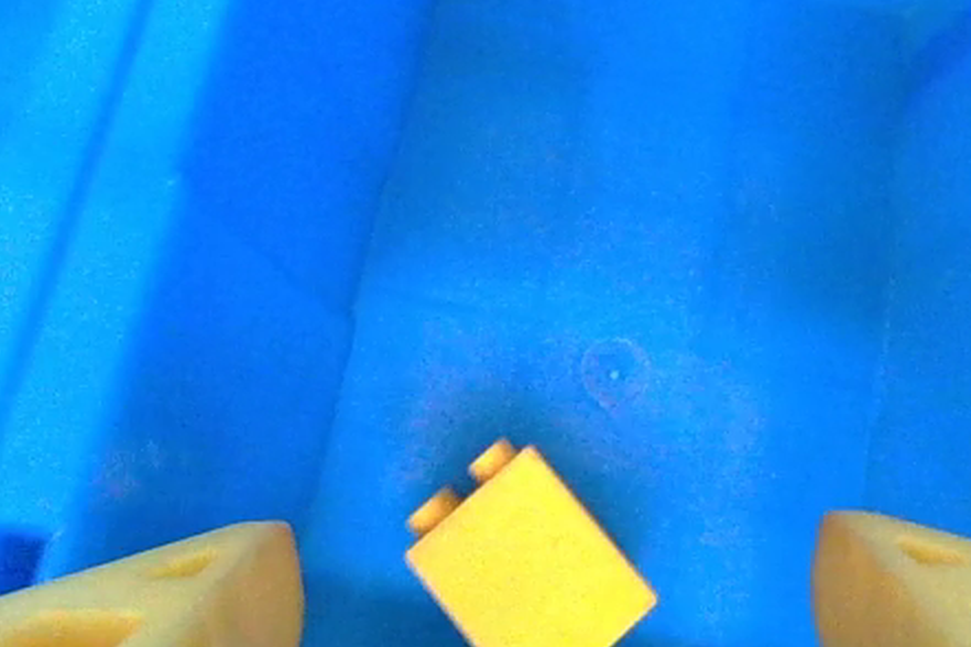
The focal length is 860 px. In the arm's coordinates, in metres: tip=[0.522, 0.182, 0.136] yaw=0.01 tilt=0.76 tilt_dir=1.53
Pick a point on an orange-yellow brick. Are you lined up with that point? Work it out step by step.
Orange-yellow brick: at (529, 606)
Where the gripper would land if it went straight down: (541, 540)
Error right in the image ≈ -0.003 m
Error up in the image ≈ -0.012 m
Image right, in the arm's axes = (cos(yaw), sin(yaw)) = (cos(0.01), sin(0.01)) = (1.000, 0.010)
Image up, in the arm's axes = (-sin(yaw), cos(yaw)) = (-0.010, 1.000)
Move = error right × image right + error up × image up = -0.003 × (1.000, 0.010) + (-0.012) × (-0.010, 1.000) = (-0.003, -0.012) m
Target = tip + move = (0.522, 0.182) + (-0.003, -0.012) = (0.519, 0.170) m
Length of the move = √((-0.003)² + (-0.012)²) = 0.012 m
Lined up (within 0.02 m)? 0.012 < 0.02, so yes
